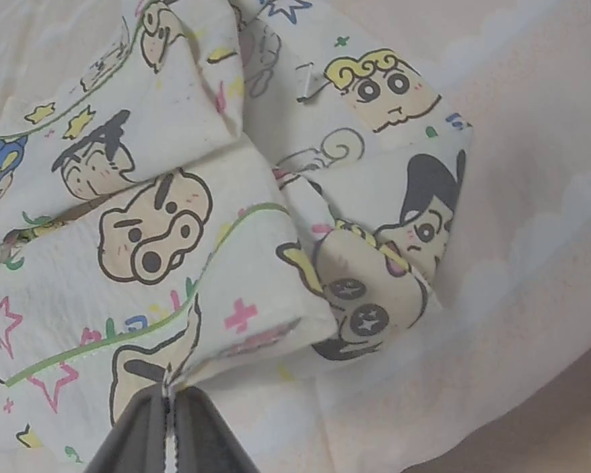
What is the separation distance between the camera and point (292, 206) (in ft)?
0.350

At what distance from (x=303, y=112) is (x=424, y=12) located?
8.0 cm

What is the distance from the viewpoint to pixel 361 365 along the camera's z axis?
0.403ft

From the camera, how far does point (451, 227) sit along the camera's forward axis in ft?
0.417

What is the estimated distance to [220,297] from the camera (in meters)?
0.093

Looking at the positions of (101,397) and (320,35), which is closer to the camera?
(101,397)

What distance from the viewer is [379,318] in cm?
10.7

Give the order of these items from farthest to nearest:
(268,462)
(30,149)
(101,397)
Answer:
(30,149) → (268,462) → (101,397)

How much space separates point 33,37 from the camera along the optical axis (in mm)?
213

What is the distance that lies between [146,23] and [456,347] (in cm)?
18.2

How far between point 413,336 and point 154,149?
0.109 m

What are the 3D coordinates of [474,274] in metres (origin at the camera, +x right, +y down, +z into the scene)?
(0.063, 0.013, 0.124)

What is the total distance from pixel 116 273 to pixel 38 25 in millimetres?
274

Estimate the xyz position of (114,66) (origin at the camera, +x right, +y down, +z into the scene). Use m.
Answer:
(-0.089, -0.091, 0.152)

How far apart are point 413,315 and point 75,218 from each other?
0.136m

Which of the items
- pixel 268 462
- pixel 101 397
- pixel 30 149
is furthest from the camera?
pixel 30 149

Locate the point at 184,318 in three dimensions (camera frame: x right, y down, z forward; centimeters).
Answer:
(-3.4, 2.7, 10.6)

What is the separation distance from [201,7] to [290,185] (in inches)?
3.54

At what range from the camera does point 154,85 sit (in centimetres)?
12.3

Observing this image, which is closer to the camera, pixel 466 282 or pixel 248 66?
pixel 466 282

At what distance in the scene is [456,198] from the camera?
0.396 feet

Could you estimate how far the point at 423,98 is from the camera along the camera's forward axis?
13.4 cm
